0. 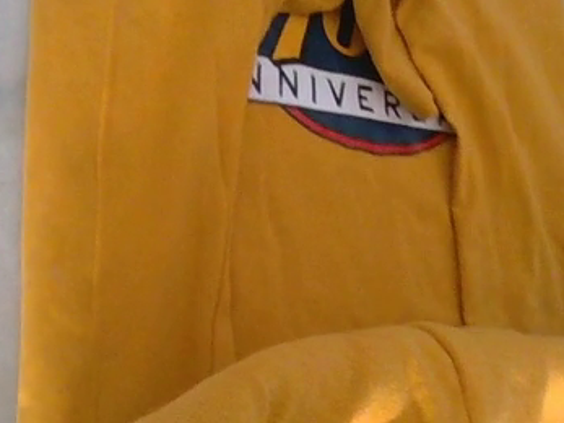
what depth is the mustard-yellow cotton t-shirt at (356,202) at It's roughly 26.4cm from the lens.
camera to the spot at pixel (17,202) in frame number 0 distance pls The camera is 19.4cm from the spot at pixel (17,202) in frame number 0.
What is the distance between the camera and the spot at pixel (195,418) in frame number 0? Roughly 8.1cm from the viewpoint.
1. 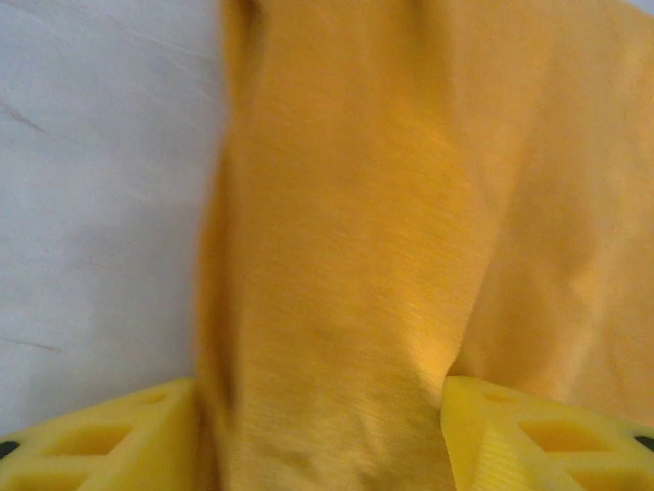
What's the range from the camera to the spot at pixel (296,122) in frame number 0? I'd say 25.7cm.
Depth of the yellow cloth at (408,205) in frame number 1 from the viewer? 10.0cm or so.
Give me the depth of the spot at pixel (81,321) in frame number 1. I'd say 8.5cm.
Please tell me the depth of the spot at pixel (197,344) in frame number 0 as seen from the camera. The depth is 20.6cm.
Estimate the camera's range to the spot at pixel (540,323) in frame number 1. Close to 12.1cm.
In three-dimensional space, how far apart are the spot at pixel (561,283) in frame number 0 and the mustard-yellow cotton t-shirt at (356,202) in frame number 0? Around 12.2cm.
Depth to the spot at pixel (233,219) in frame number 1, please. Roughly 9.0cm.
